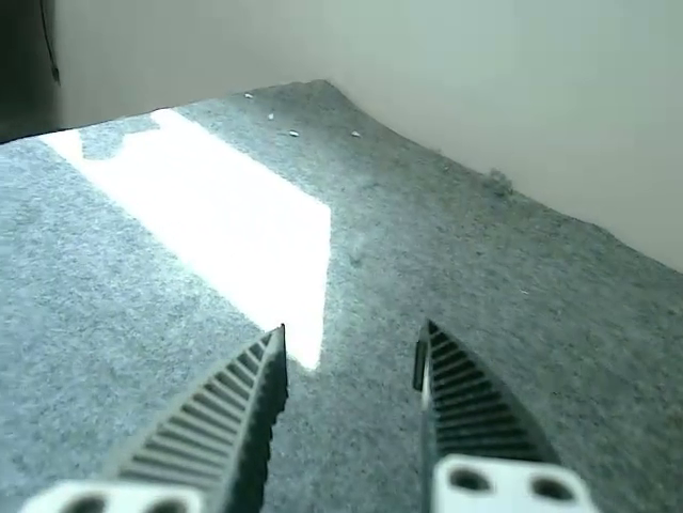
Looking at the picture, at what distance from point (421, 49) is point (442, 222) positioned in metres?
0.201

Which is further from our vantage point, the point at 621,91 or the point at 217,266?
the point at 621,91

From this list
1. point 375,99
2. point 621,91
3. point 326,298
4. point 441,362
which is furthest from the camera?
point 375,99

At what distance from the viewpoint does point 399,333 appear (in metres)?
0.301

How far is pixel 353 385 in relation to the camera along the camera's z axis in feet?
0.867

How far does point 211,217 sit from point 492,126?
0.292 m

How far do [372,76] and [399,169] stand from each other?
0.444 ft

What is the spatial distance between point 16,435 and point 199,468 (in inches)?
7.26

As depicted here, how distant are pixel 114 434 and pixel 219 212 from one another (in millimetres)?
189

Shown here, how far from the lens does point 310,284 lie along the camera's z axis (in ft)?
1.056

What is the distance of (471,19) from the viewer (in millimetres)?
452

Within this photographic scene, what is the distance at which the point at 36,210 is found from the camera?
0.337 meters

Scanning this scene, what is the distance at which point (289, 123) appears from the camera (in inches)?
20.31

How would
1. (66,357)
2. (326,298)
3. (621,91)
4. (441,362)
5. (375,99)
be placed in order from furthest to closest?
(375,99)
(621,91)
(326,298)
(66,357)
(441,362)

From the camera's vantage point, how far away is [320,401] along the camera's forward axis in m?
0.253

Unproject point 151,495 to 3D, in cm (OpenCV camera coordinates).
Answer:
(-2.8, 3.5, 7.2)

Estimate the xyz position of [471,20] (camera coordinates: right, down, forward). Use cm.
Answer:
(12.3, -22.3, 45.3)

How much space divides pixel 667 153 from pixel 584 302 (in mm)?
154

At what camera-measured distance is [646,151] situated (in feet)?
1.333

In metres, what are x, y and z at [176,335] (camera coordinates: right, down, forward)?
(-0.092, 0.042, 0.271)

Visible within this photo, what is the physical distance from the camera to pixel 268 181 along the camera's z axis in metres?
0.418

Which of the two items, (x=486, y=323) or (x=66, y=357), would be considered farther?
(x=486, y=323)

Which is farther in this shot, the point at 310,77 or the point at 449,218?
the point at 310,77
